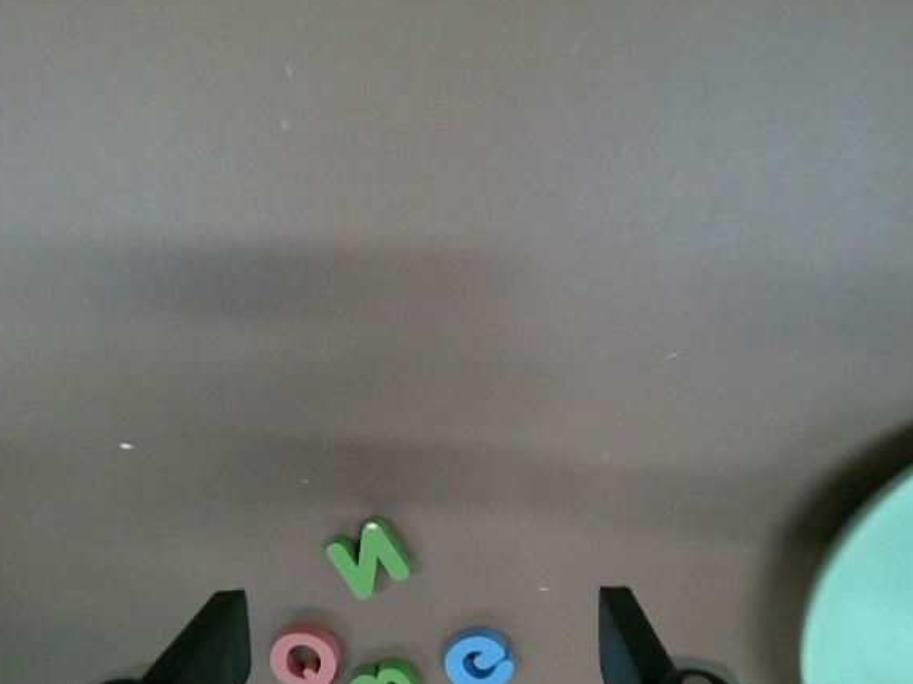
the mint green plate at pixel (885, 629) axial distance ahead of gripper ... 0.105 m
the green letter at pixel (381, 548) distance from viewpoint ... 0.282 m
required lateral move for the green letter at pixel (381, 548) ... left
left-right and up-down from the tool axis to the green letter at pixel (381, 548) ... 0.026 m to the left, 0.032 m down
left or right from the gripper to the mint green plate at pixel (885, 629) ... right
